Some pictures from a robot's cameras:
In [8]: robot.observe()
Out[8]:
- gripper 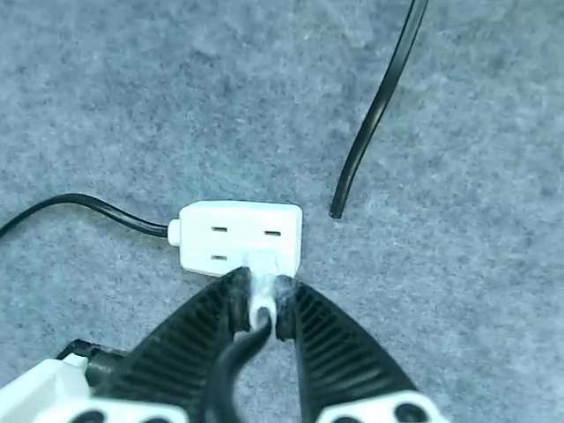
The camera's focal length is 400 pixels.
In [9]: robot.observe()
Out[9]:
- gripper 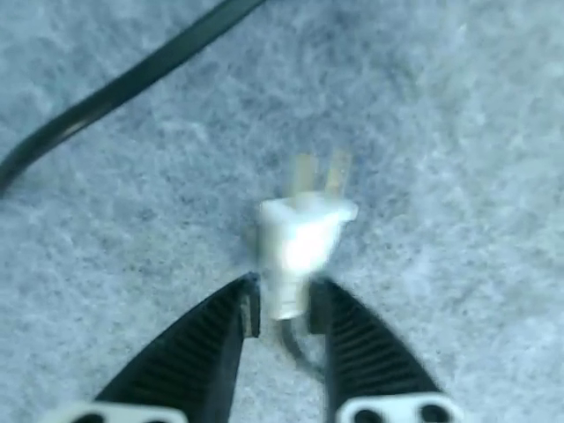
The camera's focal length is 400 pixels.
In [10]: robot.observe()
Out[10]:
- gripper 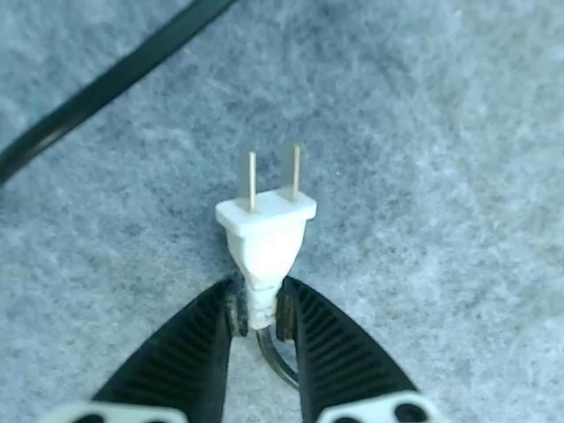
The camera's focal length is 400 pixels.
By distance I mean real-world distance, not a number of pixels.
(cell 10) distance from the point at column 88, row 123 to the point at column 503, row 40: 10.5 centimetres
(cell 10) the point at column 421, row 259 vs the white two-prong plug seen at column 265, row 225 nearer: the white two-prong plug seen at column 265, row 225
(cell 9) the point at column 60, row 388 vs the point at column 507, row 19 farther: the point at column 60, row 388
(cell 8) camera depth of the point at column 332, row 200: 16.6 centimetres
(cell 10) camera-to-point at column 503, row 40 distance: 9.7 centimetres
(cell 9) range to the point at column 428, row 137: 11.1 centimetres
